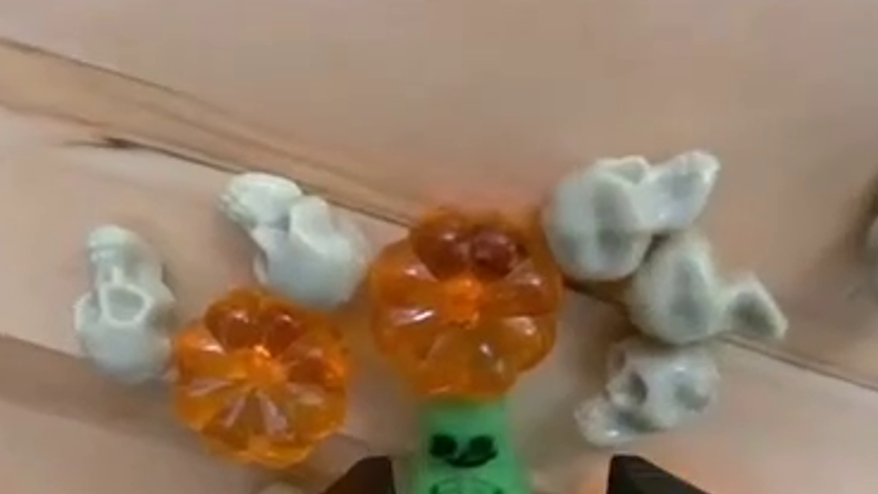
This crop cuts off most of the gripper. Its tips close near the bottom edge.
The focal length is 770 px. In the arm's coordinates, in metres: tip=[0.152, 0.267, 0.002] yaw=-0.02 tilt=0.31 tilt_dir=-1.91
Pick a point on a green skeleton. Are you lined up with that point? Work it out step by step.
Green skeleton: at (468, 473)
Going straight down, the gripper lands at: (513, 485)
Gap right in the picture ≈ -0.007 m
Gap up in the picture ≈ 0.004 m
Picture right, in the arm's axes = (cos(yaw), sin(yaw)) = (cos(-0.02), sin(-0.02)) = (1.000, -0.020)
Picture up, in the arm's axes = (-sin(yaw), cos(yaw)) = (0.020, 1.000)
Move = gap right * picture right + gap up * picture up = -0.007 * (1.000, -0.020) + 0.004 * (0.020, 1.000) = (-0.007, 0.004) m
New position = tip + move = (0.152, 0.267) + (-0.007, 0.004) = (0.145, 0.271) m
Length of the move = sqrt((-0.007)^2 + 0.004^2) = 0.008 m
Lined up (within 0.02 m)? 0.008 < 0.02, so yes
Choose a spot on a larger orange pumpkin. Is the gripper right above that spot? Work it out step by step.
Larger orange pumpkin: at (464, 282)
Going straight down, the gripper lands at: (513, 485)
Gap right in the picture ≈ -0.008 m
Gap up in the picture ≈ 0.033 m
Picture right, in the arm's axes = (cos(yaw), sin(yaw)) = (cos(-0.02), sin(-0.02)) = (1.000, -0.020)
Picture up, in the arm's axes = (-sin(yaw), cos(yaw)) = (0.020, 1.000)
Move = gap right * picture right + gap up * picture up = -0.008 * (1.000, -0.020) + 0.033 * (0.020, 1.000) = (-0.007, 0.033) m
New position = tip + move = (0.152, 0.267) + (-0.007, 0.033) = (0.145, 0.300) m
Length of the move = sqrt((-0.007)^2 + 0.033^2) = 0.034 m
Lined up (within 0.02 m)? 0.034 >= 0.02, so no
